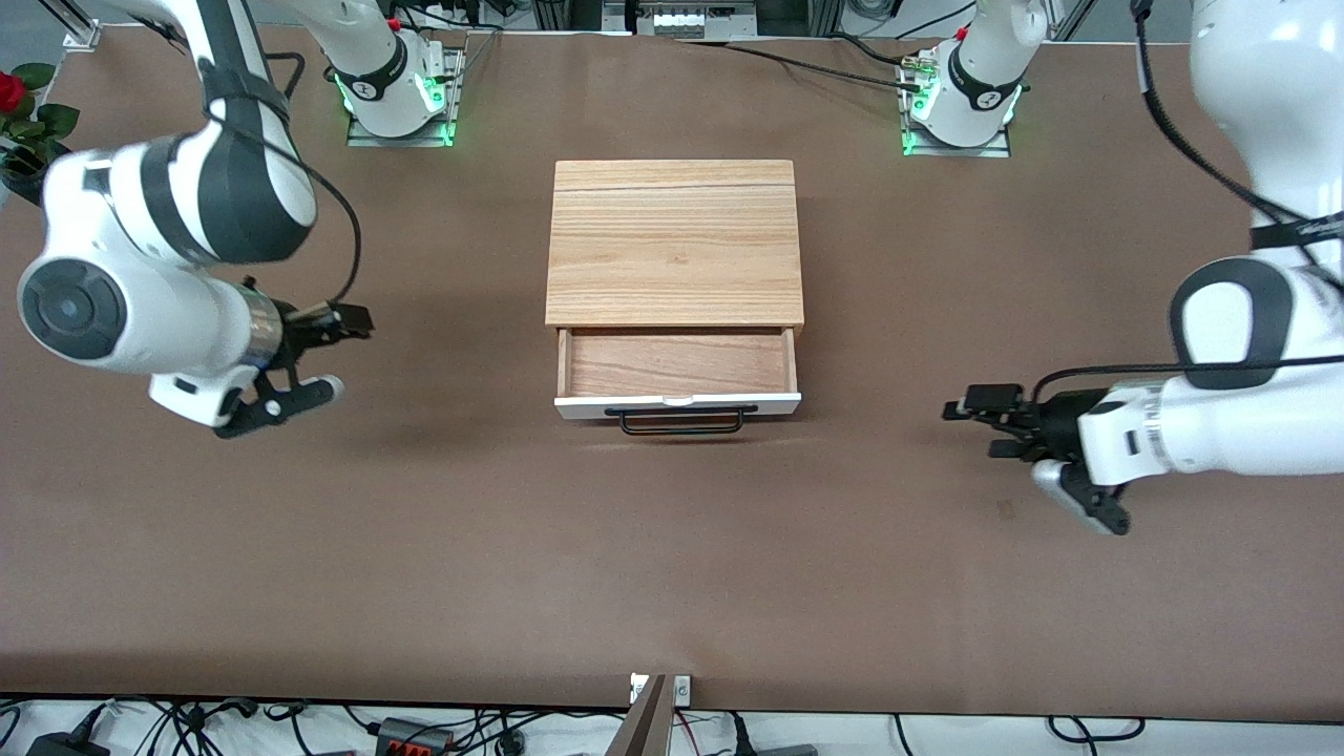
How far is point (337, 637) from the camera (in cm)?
98.9
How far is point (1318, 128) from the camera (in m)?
0.57
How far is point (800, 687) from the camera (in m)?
0.96
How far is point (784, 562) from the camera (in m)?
1.02
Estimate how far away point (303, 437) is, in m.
1.09
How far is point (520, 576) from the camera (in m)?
1.02
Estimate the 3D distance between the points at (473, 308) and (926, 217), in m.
0.81
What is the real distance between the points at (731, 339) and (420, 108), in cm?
74.7
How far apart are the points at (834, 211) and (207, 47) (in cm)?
95.1
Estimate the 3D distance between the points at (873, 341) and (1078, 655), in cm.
54.4
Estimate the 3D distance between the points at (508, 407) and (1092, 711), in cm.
95.8
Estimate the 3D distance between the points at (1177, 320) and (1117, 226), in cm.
75.8
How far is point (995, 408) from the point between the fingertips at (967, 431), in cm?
10.9
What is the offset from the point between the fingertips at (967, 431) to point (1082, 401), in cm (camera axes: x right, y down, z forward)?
4.9, -3.9, -14.1
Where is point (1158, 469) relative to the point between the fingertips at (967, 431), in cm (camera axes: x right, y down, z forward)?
8.1, 1.9, -20.1
